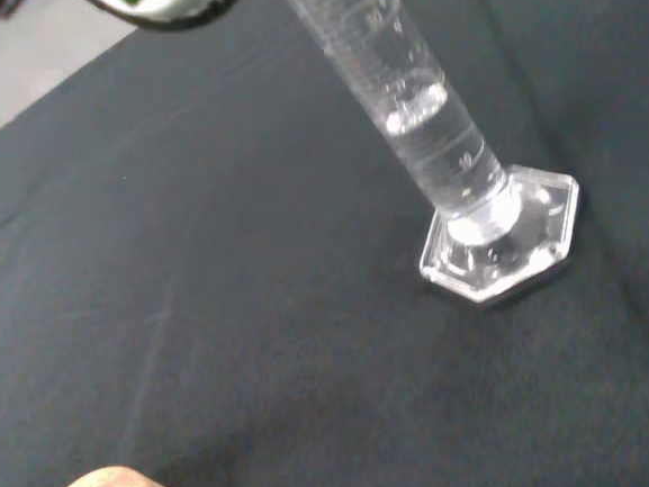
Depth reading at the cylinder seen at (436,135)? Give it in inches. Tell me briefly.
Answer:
I'd say 8.3 inches.
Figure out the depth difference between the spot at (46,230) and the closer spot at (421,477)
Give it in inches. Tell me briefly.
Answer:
It's 14.0 inches farther away.
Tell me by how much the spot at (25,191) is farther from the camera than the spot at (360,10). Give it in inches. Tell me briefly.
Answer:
It's 19.1 inches deeper.
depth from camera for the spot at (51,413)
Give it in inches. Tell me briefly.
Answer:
It's roughly 14.3 inches from the lens.
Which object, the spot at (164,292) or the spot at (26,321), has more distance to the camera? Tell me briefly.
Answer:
My answer is the spot at (26,321).
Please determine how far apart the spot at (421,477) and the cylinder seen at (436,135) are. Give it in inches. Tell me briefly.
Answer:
I get 4.1 inches.
